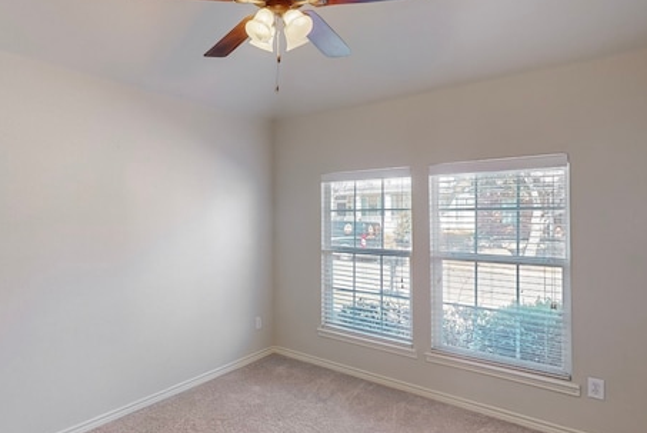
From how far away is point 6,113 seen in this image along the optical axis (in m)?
2.17

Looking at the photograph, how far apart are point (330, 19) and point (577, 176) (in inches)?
70.1

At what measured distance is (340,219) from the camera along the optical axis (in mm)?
3690

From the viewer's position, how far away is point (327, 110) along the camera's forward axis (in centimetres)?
364

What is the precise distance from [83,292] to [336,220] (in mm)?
2107

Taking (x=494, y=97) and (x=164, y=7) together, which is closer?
(x=164, y=7)

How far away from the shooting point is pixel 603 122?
2.53m

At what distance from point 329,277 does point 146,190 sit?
1775mm

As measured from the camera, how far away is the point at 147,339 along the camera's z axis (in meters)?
2.92

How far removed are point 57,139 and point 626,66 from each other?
3.43m

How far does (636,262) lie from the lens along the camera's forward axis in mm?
2458

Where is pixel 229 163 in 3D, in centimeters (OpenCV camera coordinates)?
(-86, -48, 356)

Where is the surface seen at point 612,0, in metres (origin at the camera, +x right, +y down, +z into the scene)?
(1.41, -1.07, 2.10)

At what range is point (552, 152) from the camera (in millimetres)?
2676

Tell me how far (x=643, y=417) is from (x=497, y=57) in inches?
89.7

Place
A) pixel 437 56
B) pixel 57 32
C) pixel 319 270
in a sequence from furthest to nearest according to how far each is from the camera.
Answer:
pixel 319 270
pixel 437 56
pixel 57 32

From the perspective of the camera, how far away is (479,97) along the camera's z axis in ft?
9.64

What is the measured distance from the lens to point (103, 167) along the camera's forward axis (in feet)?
8.68

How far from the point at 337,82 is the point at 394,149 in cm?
70

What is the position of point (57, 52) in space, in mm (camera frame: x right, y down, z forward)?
(-1587, -978, 2284)

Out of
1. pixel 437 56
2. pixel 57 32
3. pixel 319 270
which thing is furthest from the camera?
pixel 319 270

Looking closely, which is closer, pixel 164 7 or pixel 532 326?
pixel 164 7

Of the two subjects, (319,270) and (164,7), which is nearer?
(164,7)
